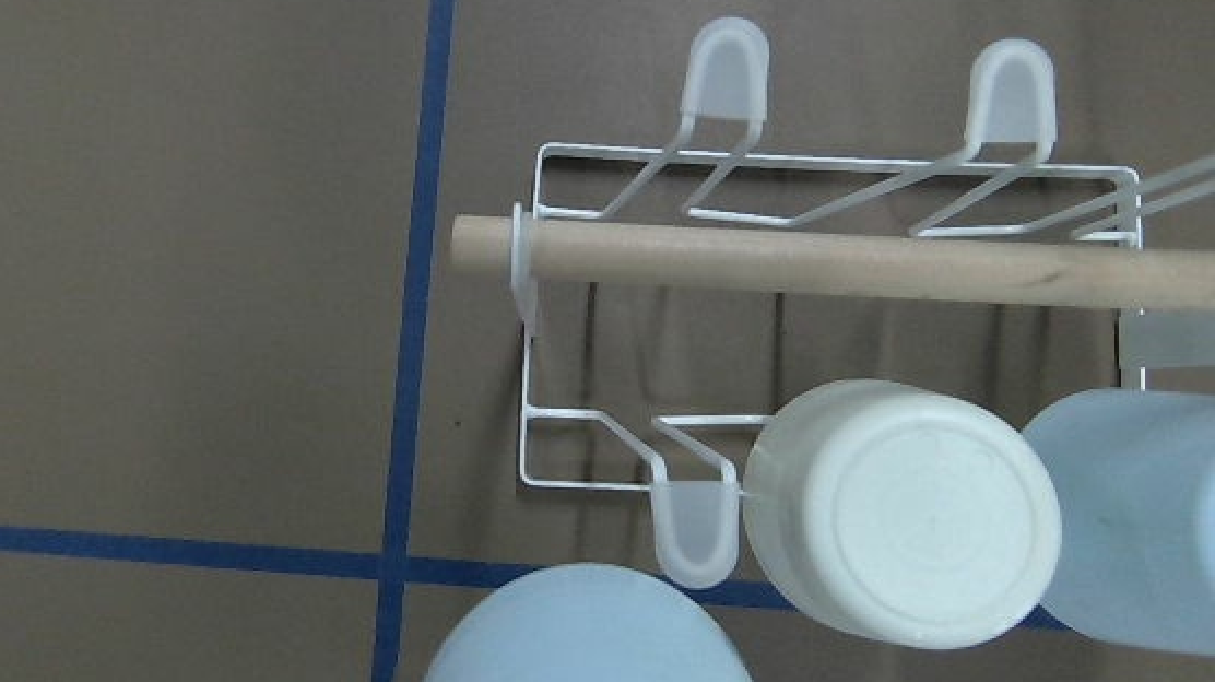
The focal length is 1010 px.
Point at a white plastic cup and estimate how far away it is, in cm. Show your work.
Pixel: (901, 516)
Edges: (871, 636), (932, 392)
Size in the image = sqrt((932 - 871)^2 + (636 - 392)^2) = 252 px
True size: about 5.8 cm
Distance from the camera = focal length * true size / size in the image = 1010 * 5.8 / 252 = 23.2 cm
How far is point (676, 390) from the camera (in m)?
0.391
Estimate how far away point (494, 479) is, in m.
0.392
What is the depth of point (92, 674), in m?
0.391
